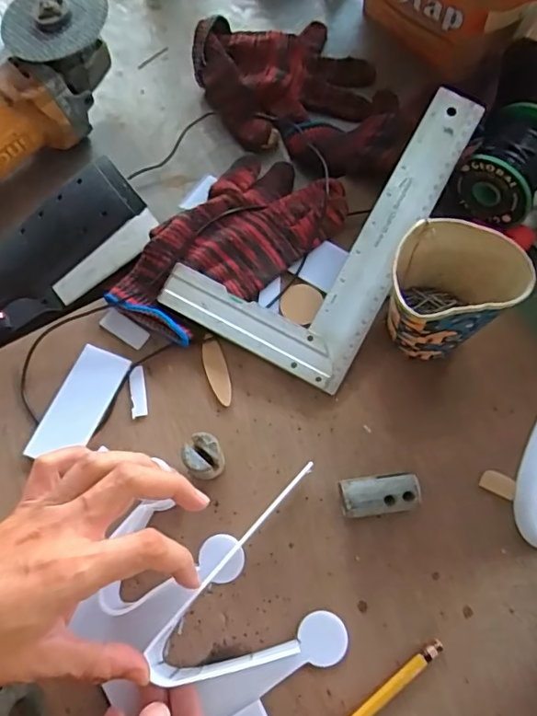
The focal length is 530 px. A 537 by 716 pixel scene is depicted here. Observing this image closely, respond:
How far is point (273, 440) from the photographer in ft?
1.265

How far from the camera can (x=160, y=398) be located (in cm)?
39.8

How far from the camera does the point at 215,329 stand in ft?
1.316

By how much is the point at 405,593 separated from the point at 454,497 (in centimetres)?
7.2

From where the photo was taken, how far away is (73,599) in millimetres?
269

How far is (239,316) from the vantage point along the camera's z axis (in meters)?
0.398

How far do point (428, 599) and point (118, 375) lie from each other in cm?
26.7

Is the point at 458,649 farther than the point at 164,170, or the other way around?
the point at 164,170

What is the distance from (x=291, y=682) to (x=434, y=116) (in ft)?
1.380

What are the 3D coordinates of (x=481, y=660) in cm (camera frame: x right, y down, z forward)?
(13.5, 19.2, 33.7)

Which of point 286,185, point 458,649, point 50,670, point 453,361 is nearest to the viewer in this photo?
point 50,670

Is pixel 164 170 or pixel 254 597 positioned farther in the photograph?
pixel 164 170

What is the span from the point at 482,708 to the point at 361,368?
0.228m

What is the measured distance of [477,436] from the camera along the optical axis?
38.0 centimetres

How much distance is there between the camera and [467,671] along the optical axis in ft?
1.102

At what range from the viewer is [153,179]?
47.9cm

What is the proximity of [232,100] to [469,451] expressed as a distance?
1.202 ft

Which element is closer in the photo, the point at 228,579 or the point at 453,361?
the point at 228,579

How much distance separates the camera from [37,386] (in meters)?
0.398

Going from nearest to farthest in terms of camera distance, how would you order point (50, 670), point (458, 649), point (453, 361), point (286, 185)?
point (50, 670) → point (458, 649) → point (453, 361) → point (286, 185)

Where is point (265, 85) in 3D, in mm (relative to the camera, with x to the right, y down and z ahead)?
(-3, -253, 493)

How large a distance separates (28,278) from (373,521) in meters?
0.302

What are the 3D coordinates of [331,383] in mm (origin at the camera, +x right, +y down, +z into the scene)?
(46, 19, 390)
